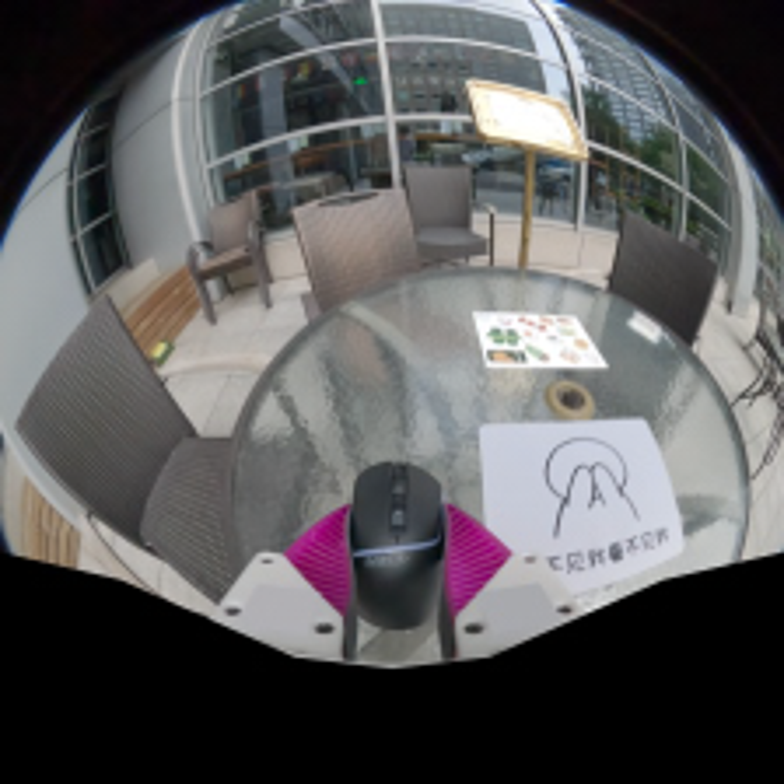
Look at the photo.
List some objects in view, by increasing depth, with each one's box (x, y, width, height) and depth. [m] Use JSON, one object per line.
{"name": "white mouse pad", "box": [480, 420, 202, 175], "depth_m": 0.269}
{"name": "white sticker sheet", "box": [472, 312, 137, 59], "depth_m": 0.486}
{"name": "brown wicker chair", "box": [294, 189, 126, 129], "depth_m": 1.154}
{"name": "wooden bench", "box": [122, 266, 78, 91], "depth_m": 2.152}
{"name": "brown wicker chair", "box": [186, 192, 87, 130], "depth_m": 2.222}

